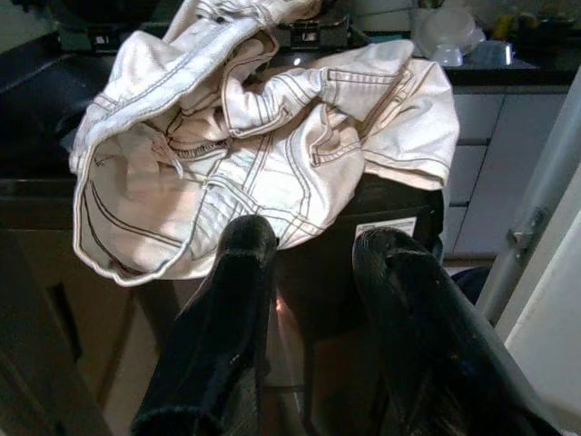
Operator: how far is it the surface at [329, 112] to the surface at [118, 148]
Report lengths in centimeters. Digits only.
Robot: 15.6
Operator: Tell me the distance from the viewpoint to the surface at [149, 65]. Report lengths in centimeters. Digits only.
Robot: 25.7
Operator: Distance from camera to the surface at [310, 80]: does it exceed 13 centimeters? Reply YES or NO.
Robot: YES.
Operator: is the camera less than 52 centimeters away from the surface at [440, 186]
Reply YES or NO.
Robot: YES.
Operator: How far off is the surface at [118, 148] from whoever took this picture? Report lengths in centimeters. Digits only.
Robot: 23.6
